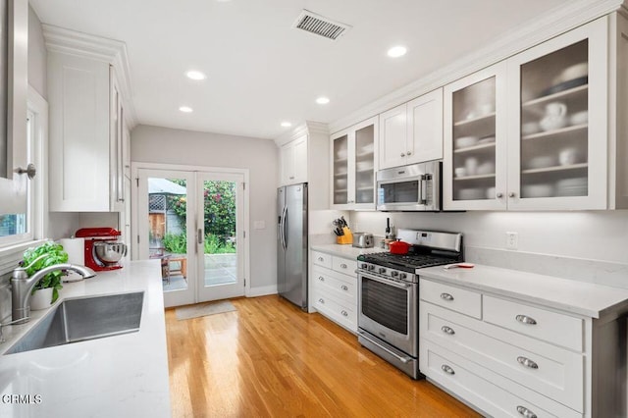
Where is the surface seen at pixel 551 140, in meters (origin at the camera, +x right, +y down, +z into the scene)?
(1.49, -0.43, 1.94)

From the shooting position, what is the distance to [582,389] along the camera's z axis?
60.7 inches

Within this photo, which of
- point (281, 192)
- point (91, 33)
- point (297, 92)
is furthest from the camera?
point (281, 192)

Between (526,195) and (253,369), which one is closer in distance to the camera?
(526,195)

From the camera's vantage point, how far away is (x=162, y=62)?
2.47 m

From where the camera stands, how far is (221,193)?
15.6 feet

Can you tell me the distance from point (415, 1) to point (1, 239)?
2.52m

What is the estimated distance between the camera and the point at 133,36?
210cm

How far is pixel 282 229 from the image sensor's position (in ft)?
15.4

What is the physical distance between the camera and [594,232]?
201cm

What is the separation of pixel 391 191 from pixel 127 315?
244 centimetres

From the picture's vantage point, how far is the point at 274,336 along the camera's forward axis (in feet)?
11.1

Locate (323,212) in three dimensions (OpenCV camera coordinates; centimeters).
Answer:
(13, 5, 430)

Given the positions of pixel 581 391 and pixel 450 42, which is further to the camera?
pixel 450 42

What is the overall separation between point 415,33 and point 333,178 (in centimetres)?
231

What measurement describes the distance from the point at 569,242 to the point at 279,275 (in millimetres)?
3716

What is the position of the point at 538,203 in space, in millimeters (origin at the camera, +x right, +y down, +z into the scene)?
(1435, -35, 1985)

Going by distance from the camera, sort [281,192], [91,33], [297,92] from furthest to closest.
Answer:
[281,192] > [297,92] > [91,33]

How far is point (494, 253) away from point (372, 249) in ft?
4.69

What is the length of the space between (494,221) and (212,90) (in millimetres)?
2838

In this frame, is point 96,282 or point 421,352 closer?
point 96,282

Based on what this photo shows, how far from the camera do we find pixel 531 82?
2049 mm

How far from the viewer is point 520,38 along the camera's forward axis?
80.9 inches
